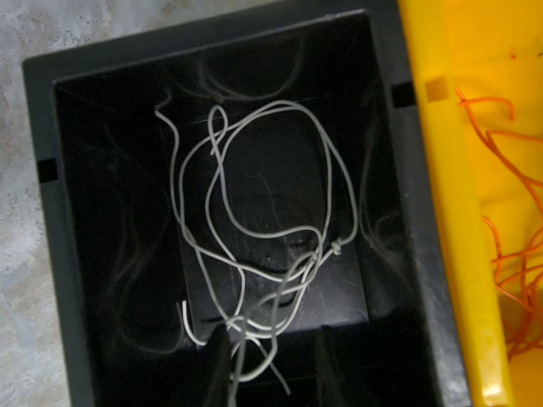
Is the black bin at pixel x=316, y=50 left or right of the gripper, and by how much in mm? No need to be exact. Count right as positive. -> 17
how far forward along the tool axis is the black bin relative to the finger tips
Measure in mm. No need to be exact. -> 47
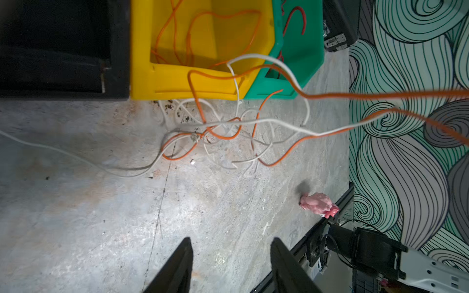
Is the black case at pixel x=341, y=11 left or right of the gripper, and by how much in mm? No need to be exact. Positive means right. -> 217
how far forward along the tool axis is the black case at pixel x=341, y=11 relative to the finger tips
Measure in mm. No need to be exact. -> 332
